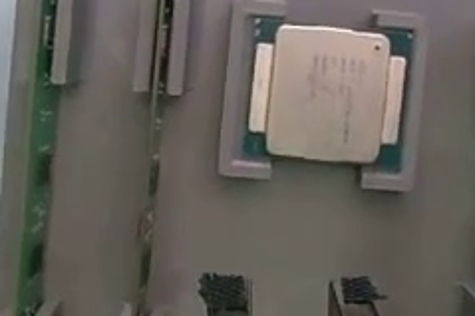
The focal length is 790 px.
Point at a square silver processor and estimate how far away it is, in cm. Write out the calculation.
Location: (328, 80)
Opposite edges: (321, 159), (334, 28)
Size in pixels = √((334 - 321)² + (159 - 28)²) = 132 px
True size ≈ 4.2 cm
Depth = focal length × true size / size in pixels = 790 × 4.2 / 132 = 25.1 cm
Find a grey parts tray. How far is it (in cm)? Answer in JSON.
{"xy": [289, 223], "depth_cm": 26.8}
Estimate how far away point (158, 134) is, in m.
0.263
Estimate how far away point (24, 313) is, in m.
0.251
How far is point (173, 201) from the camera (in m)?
0.266
